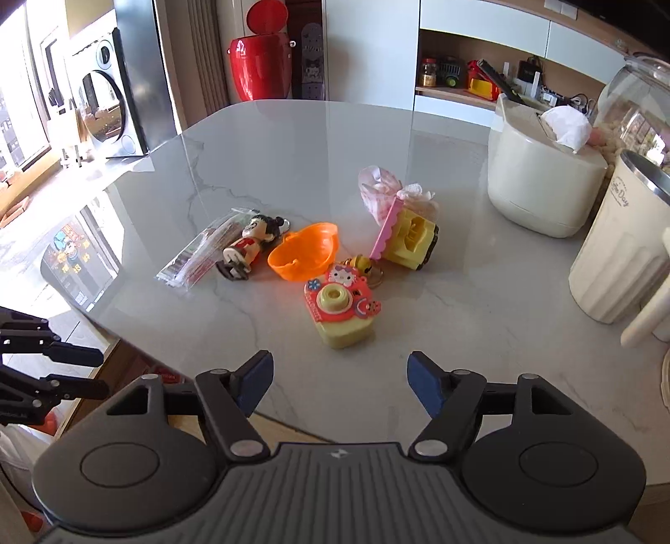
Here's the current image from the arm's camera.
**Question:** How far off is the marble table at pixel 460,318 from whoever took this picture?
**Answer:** 9.7 in

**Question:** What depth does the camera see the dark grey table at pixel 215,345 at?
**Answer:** not in the image

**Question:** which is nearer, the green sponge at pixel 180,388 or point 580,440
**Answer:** no green sponge in this image

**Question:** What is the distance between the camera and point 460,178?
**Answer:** 15.4 in

